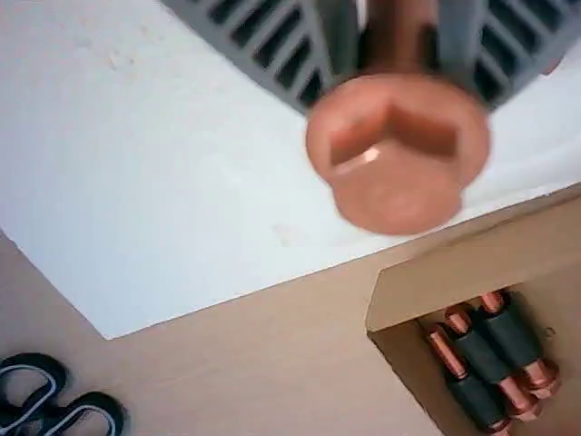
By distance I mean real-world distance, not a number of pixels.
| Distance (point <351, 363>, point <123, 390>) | 167 millimetres. |
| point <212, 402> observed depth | 301 millimetres. |
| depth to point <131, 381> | 303 millimetres. |
